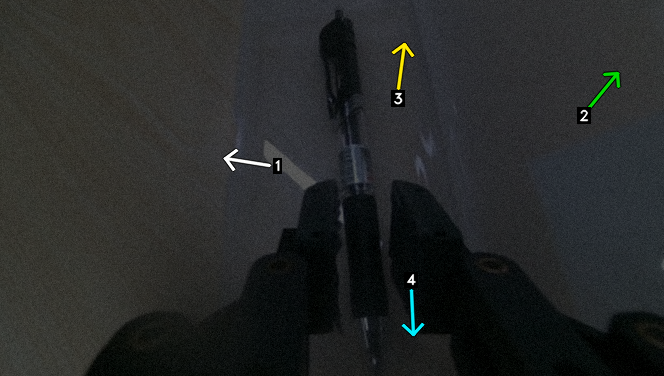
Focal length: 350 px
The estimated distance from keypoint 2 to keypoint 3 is 90 millimeters.
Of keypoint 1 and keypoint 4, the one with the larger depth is keypoint 1.
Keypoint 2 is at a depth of 146 millimeters.
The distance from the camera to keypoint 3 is 162 millimeters.
